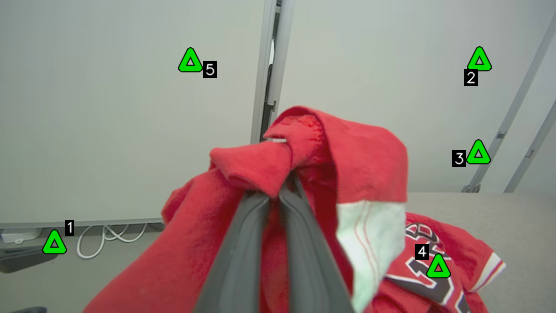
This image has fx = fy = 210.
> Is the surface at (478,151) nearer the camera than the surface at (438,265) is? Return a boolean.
False
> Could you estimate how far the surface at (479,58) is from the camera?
The distance between the lens and the surface at (479,58) is 0.767 m.
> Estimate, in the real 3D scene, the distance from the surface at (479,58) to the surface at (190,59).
The surface at (479,58) and the surface at (190,59) are 1.027 m apart.
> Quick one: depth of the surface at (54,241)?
From the look of it, the surface at (54,241) is 0.643 m from the camera.
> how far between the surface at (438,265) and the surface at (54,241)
As the crow flies, the surface at (438,265) to the surface at (54,241) is 0.998 m.
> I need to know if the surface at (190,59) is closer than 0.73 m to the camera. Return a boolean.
True
